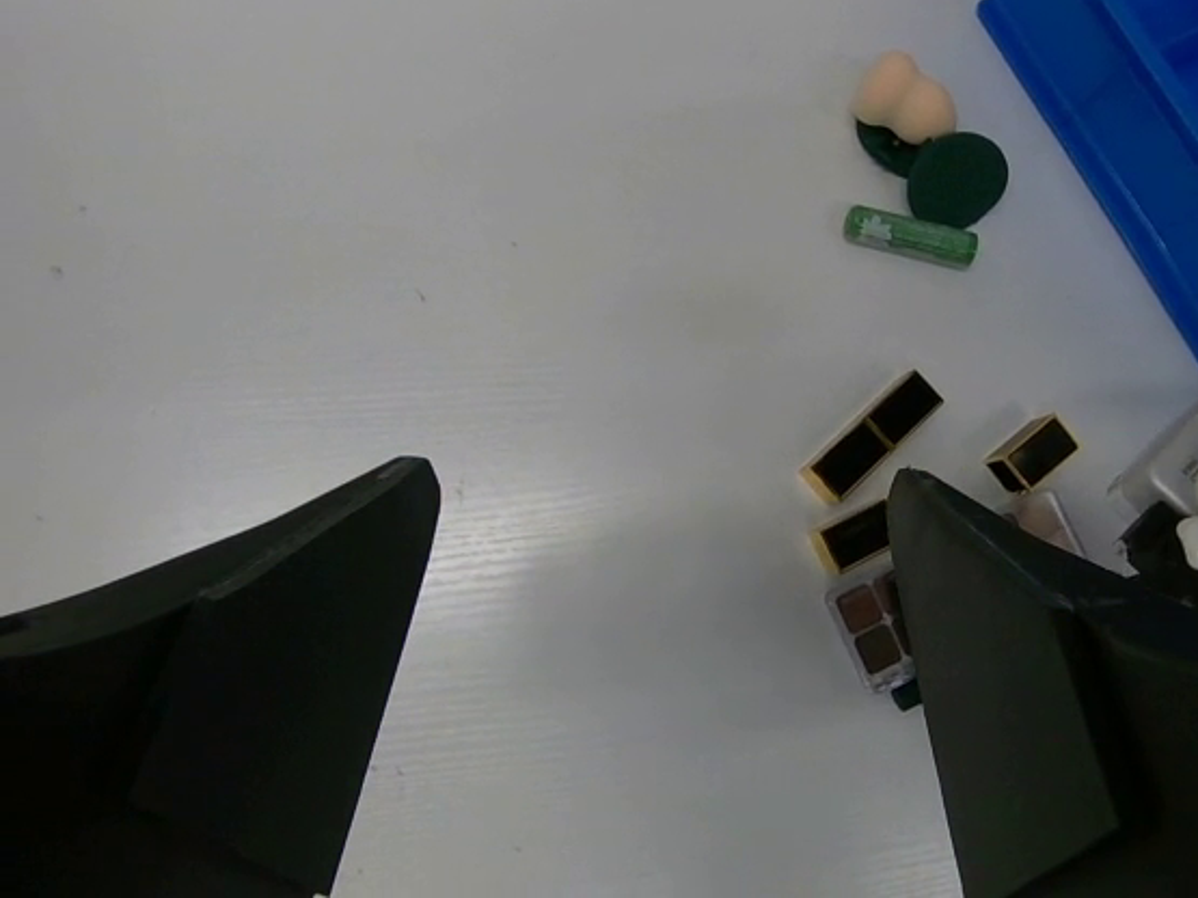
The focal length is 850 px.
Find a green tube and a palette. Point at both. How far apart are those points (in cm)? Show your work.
Green tube: pixel (879, 229), depth ~ 43.5 cm
Palette: pixel (866, 611), depth ~ 40.7 cm
Difference across the image ~ 18.9 cm
Depth difference = 43.5 - 40.7 = 2.8 cm
Total distance = sqrt(difference across the image**2 + depth difference**2) = sqrt(18.9**2 + 2.8**2) = 19.1 cm
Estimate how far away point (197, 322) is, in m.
0.401
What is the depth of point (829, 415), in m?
0.429
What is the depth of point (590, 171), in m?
0.439
